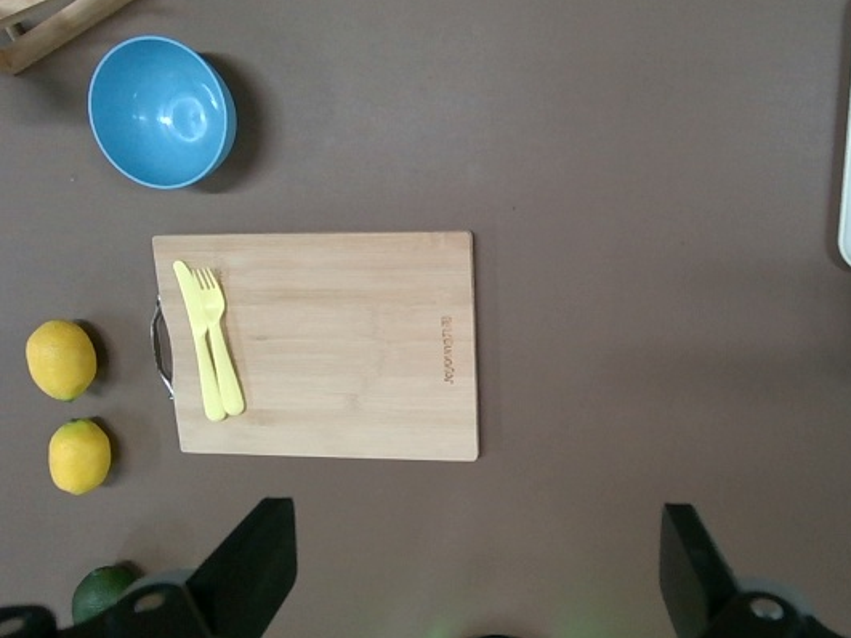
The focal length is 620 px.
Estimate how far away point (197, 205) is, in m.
0.63
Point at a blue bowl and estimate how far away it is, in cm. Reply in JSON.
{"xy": [162, 108], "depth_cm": 59.8}
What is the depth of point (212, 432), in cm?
66.9
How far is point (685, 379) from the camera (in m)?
0.63
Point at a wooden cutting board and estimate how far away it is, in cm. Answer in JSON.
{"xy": [350, 324], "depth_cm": 63.1}
